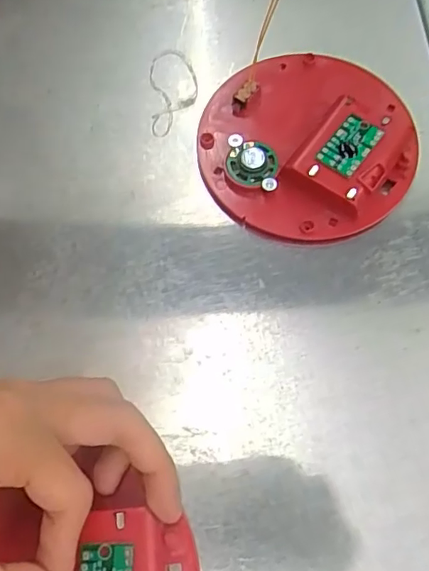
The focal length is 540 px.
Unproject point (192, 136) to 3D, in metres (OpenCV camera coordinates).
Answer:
(-0.013, -0.090, 0.318)

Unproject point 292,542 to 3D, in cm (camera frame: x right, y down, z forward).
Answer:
(3.4, 11.4, 24.6)

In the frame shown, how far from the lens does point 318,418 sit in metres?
0.265

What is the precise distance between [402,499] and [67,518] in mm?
147

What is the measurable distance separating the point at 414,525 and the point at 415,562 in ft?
0.047

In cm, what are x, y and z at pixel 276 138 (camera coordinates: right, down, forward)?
(3.7, -8.8, 31.6)

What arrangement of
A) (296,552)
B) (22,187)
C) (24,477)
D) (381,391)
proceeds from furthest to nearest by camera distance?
(22,187) → (381,391) → (296,552) → (24,477)

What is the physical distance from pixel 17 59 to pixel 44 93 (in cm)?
3.6

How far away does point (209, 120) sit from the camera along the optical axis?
31.7 cm

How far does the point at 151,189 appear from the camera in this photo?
30.8cm

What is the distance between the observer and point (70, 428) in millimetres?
212

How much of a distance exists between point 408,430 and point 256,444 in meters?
0.073

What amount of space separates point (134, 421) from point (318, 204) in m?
0.147

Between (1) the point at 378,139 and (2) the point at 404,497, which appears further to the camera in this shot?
(1) the point at 378,139

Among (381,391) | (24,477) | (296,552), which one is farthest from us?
(381,391)

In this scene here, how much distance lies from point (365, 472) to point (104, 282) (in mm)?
175

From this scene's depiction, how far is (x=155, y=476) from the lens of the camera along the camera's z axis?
0.229 metres

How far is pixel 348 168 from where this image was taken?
0.927ft

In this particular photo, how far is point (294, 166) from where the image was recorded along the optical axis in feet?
0.944

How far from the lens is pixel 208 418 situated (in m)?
0.263

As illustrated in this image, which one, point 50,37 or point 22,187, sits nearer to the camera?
point 22,187

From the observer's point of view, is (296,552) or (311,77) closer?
(296,552)

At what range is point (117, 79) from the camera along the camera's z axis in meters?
0.335
